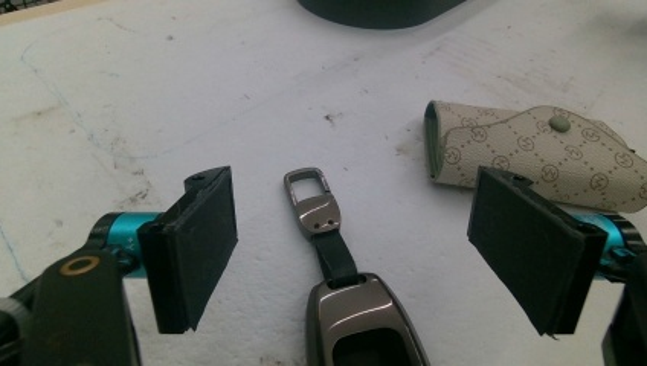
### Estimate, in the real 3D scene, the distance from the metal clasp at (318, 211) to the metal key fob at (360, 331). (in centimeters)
Around 6.3 cm, point to point.

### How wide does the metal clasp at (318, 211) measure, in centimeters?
It measures about 2.0 cm.

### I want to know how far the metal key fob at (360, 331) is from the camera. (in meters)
Close to 0.114 m.

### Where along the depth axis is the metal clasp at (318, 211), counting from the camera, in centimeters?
Its depth is about 16.2 cm.

